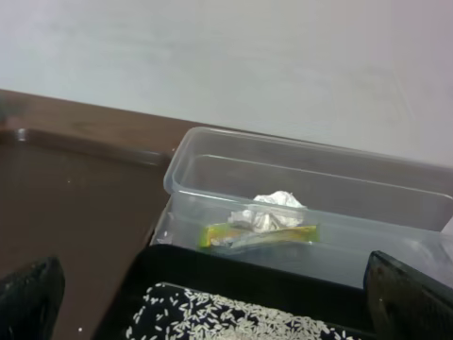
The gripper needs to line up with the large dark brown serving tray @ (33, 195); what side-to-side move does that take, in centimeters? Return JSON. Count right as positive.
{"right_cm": -21.4}
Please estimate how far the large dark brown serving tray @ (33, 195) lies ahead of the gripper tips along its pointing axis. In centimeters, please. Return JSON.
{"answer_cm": 25.0}
